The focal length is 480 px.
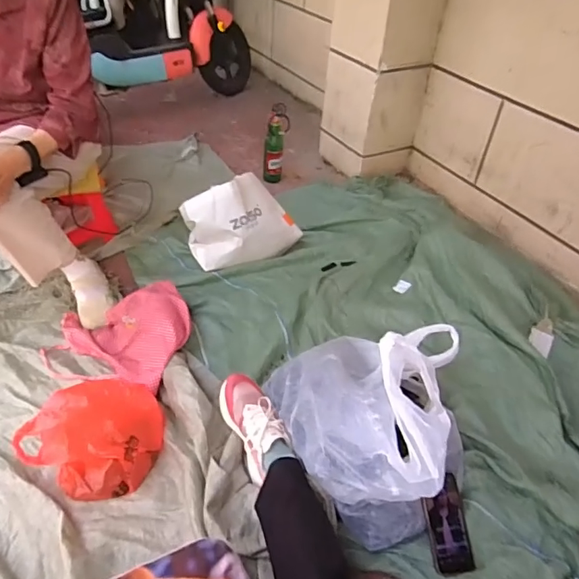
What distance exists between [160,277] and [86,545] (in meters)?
0.766

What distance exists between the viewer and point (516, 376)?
3.788 ft

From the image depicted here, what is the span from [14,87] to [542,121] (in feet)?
4.662

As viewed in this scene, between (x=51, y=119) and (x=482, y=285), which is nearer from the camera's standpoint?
(x=51, y=119)

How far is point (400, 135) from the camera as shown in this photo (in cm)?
186.4

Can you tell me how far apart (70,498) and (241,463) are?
327 millimetres

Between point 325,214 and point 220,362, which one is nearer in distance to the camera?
point 220,362

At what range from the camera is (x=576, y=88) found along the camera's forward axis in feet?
4.258

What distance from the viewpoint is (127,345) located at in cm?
117.3

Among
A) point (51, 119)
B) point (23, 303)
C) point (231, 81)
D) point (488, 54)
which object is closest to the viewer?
point (51, 119)

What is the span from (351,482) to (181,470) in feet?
1.157

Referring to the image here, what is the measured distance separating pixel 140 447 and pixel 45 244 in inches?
21.80

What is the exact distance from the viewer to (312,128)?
2.528m

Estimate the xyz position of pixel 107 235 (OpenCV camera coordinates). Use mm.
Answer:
(-586, -173, 1545)

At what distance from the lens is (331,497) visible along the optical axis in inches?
33.51

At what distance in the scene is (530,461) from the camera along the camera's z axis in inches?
40.07

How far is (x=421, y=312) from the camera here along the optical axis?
1.341 metres

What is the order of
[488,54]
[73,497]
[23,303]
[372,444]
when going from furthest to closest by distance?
[488,54]
[23,303]
[73,497]
[372,444]

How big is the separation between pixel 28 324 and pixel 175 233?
0.508 meters

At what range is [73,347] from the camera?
118.2 centimetres

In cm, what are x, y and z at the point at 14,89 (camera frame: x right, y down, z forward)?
(-64.6, -47.0, 112.6)

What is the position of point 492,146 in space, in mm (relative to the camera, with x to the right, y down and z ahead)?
(670, -472, 1585)

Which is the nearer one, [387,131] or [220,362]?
[220,362]
